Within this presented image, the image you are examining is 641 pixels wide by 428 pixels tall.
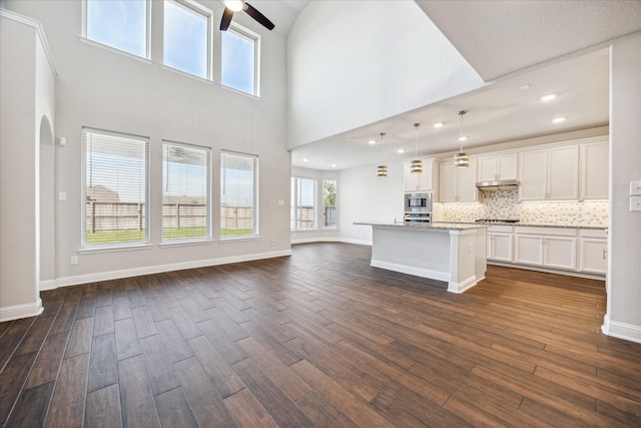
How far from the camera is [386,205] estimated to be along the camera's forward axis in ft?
27.1

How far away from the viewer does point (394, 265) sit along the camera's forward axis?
16.0 ft

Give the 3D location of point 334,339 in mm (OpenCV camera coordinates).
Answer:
(122, 1132, 2291)

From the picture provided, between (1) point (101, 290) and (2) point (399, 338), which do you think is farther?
(1) point (101, 290)

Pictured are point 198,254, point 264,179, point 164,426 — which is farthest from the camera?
point 264,179

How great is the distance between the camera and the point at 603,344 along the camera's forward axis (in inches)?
88.0

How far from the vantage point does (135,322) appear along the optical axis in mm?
2633

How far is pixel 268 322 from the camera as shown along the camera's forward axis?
8.65 ft

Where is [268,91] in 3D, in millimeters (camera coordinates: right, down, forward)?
(-1268, -3005, 6230)

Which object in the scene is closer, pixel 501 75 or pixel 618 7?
pixel 618 7

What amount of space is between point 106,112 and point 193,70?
6.09 feet

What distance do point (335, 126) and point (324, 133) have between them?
13.1 inches

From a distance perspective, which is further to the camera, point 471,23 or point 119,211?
point 119,211

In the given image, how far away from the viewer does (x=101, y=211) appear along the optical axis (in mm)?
4234

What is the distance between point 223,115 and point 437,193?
5.52 metres

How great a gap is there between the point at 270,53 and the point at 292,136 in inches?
84.0

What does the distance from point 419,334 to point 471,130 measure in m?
4.23

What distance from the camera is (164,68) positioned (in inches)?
187

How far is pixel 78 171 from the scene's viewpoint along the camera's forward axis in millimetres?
3971

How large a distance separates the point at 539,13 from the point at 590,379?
275 cm

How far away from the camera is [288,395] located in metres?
1.59

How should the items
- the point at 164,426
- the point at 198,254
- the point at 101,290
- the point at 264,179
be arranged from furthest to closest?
the point at 264,179, the point at 198,254, the point at 101,290, the point at 164,426

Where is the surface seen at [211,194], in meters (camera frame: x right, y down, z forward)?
(-2.30, -0.40, 5.37)
